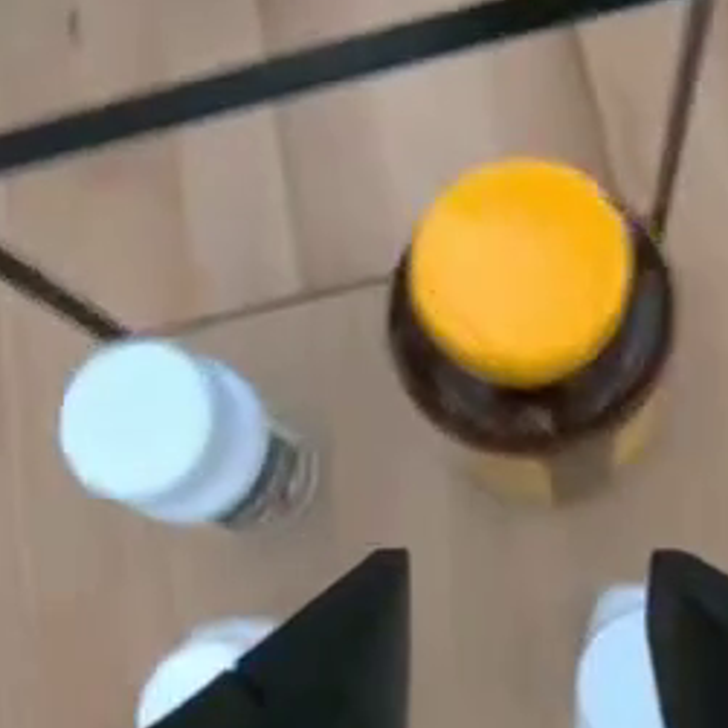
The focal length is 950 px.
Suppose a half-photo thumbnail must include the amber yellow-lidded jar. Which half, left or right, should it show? Right.
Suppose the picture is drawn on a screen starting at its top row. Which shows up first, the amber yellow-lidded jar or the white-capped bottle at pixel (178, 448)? The amber yellow-lidded jar.
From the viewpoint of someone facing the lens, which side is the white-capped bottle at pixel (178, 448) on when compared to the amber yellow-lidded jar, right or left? Right.
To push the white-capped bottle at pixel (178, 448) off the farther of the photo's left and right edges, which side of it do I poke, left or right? Left.
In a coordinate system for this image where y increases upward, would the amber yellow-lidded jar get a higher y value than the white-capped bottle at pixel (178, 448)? Yes.
